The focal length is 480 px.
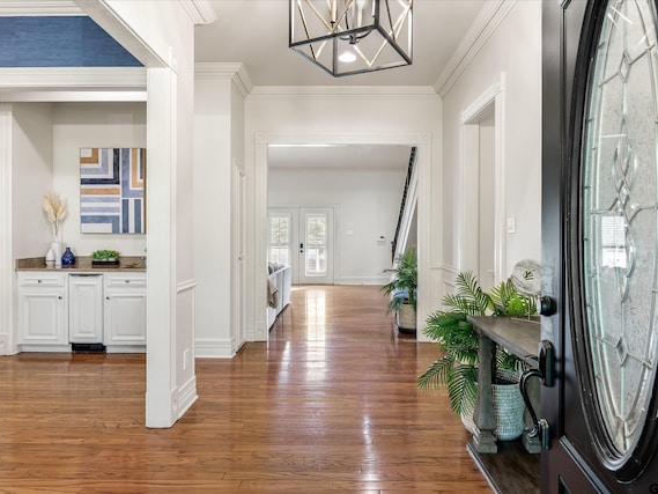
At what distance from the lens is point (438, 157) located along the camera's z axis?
18.6ft

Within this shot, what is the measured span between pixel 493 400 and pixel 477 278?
2194mm

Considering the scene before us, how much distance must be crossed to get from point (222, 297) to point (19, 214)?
7.34 feet

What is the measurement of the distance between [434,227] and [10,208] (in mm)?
4526

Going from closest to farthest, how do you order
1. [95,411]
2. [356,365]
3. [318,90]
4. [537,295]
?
[537,295] < [95,411] < [356,365] < [318,90]

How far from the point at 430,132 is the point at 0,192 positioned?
4.63m

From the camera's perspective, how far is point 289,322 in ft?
22.3

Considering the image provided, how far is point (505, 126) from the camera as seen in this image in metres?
3.43

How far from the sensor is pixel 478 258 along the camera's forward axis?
467cm

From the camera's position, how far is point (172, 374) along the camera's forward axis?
3121 millimetres

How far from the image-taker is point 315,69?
5.09 metres

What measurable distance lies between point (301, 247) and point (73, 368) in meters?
8.14

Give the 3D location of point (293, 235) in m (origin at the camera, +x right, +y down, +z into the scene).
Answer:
(-0.92, -0.30, 12.31)

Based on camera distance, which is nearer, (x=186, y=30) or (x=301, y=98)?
(x=186, y=30)

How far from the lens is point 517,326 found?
2.25m

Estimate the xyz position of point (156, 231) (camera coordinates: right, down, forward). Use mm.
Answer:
(-1108, -97, 3093)

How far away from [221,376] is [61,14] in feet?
10.1

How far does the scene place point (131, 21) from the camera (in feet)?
8.33

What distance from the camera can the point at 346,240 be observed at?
40.2ft

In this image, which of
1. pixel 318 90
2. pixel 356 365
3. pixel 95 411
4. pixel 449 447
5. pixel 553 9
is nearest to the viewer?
pixel 553 9

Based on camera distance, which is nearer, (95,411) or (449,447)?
(449,447)

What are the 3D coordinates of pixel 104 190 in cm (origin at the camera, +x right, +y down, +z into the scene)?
(-248, -63, 532)

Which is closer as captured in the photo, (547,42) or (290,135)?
(547,42)
